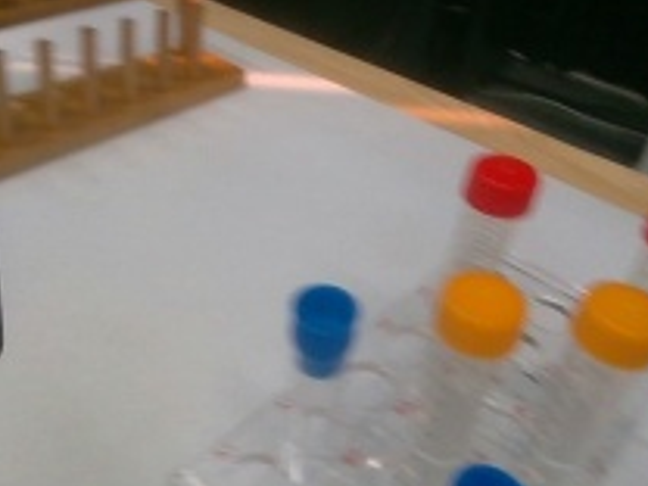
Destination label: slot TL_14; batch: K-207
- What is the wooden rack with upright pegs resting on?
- A white surface
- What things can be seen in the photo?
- Capped clear tubes, a clear rack, a blue stopper, a wooden peg rack and a white tabletop
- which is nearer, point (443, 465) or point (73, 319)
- Point (443, 465).
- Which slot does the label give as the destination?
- TL_14
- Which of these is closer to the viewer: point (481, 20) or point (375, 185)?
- Point (375, 185).
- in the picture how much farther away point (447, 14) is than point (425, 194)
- 127.9 cm.
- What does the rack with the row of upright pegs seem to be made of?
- It seems to be made of wood.
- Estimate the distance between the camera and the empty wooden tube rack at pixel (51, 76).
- 38.1 cm.
